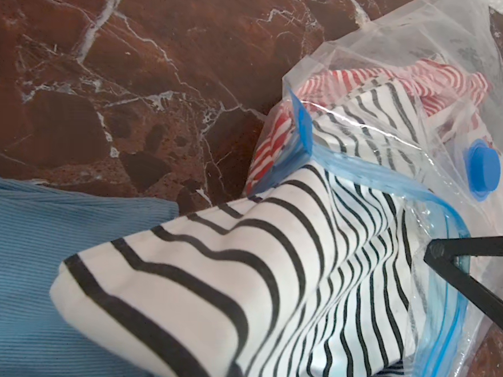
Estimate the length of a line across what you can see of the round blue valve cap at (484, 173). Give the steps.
Physical span ≈ 5.0 cm
Endpoints: (478, 139), (488, 195)
Span in the image = √((488 - 478)² + (195 - 139)²) = 57 px
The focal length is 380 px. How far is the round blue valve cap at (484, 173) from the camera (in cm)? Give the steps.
Distance = focal length × physical span / span in the image = 380 × 5.0 / 57 = 33.3 cm
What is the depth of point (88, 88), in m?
0.233
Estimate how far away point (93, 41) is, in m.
0.239
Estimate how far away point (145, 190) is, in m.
0.239
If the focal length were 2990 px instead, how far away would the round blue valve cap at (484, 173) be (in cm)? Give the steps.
Distance = focal length × physical span / span in the image = 2990 × 5.0 / 57 = 262.3 cm
